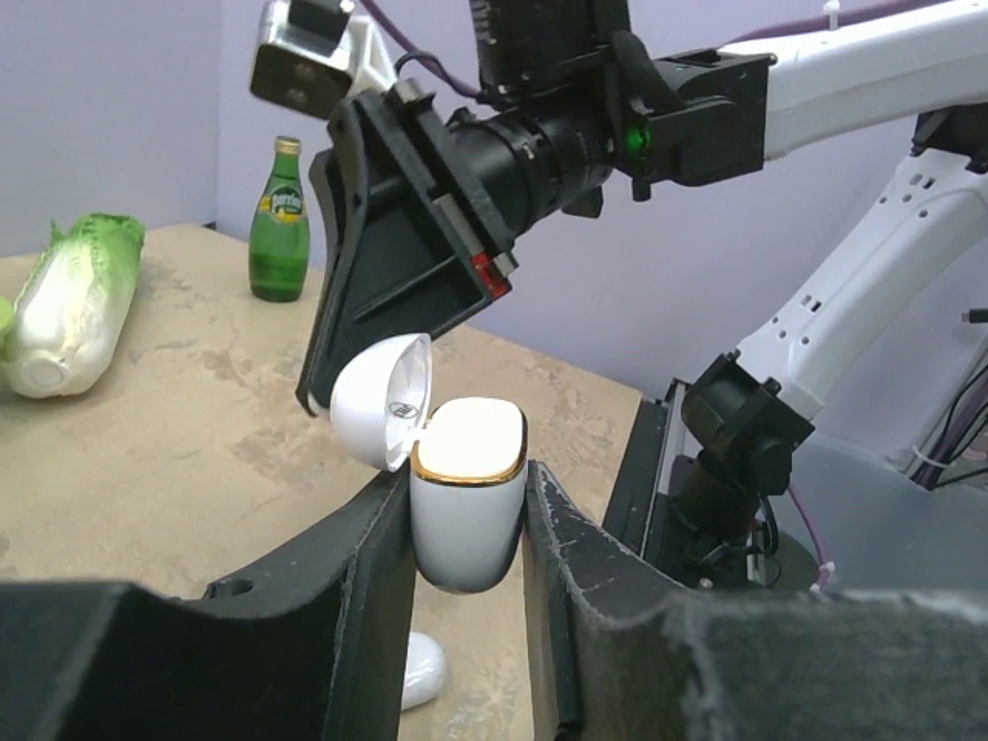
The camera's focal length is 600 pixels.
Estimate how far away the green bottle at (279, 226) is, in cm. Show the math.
Real size: about 18.5 cm
Opposite edges: (279, 138), (279, 301)
Size in pixels = 301 - 138 = 163 px
Distance from the camera = focal length * real size / size in pixels = 600 * 18.5 / 163 = 68.1 cm
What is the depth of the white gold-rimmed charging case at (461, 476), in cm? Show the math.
Real size: about 5.0 cm
Opposite edges: (380, 343), (512, 559)
Size in pixels = sqrt((512 - 380)^2 + (559 - 343)^2) = 253 px
Distance from the camera = focal length * real size / size in pixels = 600 * 5.0 / 253 = 11.9 cm
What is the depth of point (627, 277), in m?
0.76
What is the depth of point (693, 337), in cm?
76.0
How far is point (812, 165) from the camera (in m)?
0.65
